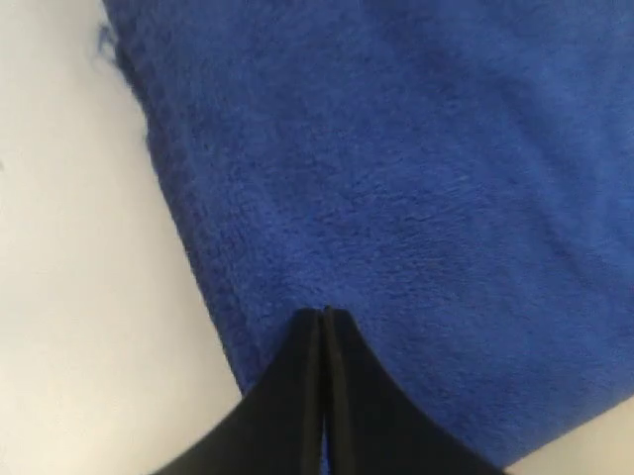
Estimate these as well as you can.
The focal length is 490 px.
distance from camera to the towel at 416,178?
5.5 inches
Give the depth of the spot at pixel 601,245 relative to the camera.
6.2 inches
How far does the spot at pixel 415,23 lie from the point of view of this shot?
5.4 inches
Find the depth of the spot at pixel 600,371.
6.2 inches
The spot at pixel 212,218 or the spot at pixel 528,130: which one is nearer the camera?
The spot at pixel 212,218
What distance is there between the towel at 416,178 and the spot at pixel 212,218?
2.3 inches
